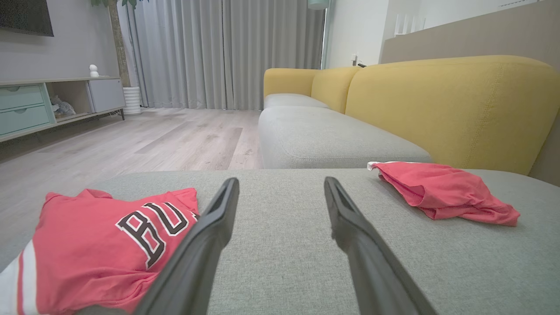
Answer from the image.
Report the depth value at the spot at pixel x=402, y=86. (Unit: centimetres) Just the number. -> 101.4
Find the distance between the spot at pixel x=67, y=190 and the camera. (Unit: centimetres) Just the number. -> 104.0
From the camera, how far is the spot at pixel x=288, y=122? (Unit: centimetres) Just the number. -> 104.3
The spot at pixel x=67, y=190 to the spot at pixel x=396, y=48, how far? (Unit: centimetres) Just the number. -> 226.4
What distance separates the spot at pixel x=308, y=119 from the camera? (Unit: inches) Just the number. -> 41.8
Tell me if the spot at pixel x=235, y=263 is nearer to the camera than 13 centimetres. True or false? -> false
